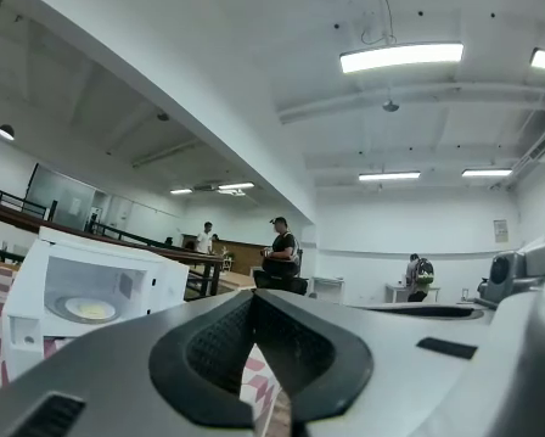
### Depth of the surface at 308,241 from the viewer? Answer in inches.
201.9 in

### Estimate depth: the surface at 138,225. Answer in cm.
515.7 cm

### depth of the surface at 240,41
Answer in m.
1.758 m

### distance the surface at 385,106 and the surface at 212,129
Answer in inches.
78.5 in

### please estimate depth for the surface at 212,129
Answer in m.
1.603 m

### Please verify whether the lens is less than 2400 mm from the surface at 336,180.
no

